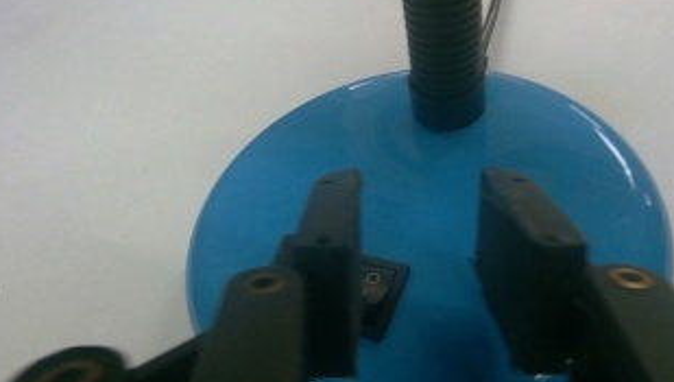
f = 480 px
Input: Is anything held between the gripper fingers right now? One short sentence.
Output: No, there is nothing held between the fingers.
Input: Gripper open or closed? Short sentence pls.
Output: The gripper is open.
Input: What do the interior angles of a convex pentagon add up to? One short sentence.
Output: They add up to 540 degrees.
Input: dist the black rocker switch near column 378, row 284 to pixel column 367, row 223, in mm? Reply in plain English.
Output: I'd say 21 mm.
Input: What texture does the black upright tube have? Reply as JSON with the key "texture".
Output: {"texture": "ribbed"}
